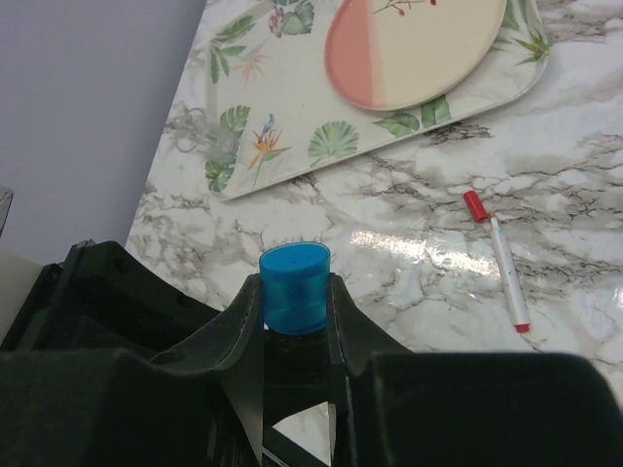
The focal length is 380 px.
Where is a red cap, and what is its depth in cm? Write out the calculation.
Pixel: (479, 213)
Opposite edges: (469, 192), (482, 221)
Apparent size = √((482 - 469)² + (221 - 192)²) = 32 px
Real size ≈ 3.1 cm
Distance = focal length × real size / apparent size = 380 × 3.1 / 32 = 36.8 cm
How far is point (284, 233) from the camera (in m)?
0.493
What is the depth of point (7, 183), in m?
0.548
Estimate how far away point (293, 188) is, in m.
0.500
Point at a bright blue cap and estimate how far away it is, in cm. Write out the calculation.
Pixel: (295, 269)
Opposite edges: (295, 243), (295, 334)
Apparent size = 334 - 243 = 91 px
Real size ≈ 3.3 cm
Distance = focal length × real size / apparent size = 380 × 3.3 / 91 = 13.8 cm
